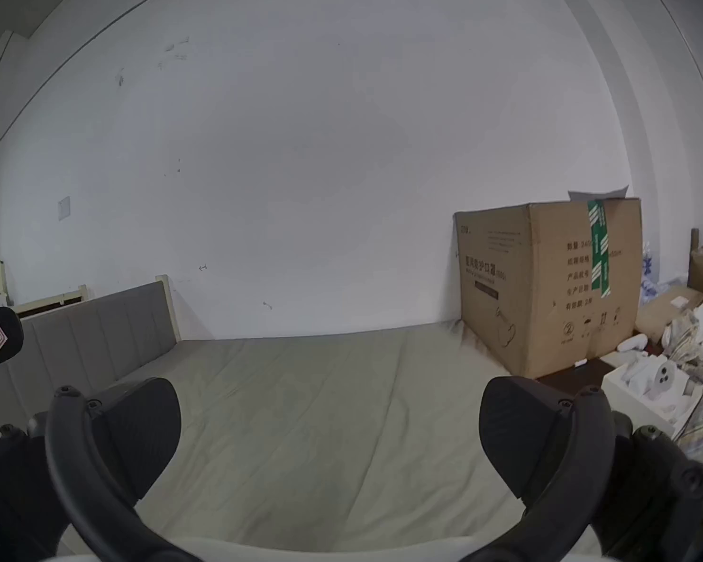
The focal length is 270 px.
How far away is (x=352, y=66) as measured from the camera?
1.042 m

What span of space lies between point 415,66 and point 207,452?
5.591 ft

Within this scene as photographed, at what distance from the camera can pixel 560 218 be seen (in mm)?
567

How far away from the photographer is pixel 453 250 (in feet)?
3.966

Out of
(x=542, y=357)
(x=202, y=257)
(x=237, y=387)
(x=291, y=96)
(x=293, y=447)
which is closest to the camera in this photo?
(x=293, y=447)

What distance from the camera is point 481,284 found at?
3.170ft

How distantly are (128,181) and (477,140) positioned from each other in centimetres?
197.9

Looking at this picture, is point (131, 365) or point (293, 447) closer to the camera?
point (293, 447)

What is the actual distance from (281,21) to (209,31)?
1.569 ft

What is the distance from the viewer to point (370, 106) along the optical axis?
1087 millimetres

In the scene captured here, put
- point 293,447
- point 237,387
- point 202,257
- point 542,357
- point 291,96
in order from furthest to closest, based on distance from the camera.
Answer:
point 202,257 → point 291,96 → point 237,387 → point 542,357 → point 293,447

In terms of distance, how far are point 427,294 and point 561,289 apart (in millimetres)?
685

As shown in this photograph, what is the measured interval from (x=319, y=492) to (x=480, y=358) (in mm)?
674

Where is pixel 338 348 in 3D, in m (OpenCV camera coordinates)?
(-0.050, 0.284, 1.102)

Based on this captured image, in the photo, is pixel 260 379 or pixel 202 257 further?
pixel 202 257

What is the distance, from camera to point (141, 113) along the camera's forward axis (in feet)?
3.580

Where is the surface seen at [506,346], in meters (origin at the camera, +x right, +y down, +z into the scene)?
(0.502, 0.218, 0.771)

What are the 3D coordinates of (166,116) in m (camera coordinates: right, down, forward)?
(-1.059, -0.934, 1.100)

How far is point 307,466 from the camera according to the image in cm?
48.6

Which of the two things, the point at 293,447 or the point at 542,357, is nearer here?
the point at 293,447

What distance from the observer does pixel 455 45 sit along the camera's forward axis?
0.985m

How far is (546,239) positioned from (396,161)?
771mm

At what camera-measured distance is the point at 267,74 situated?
3.466 feet
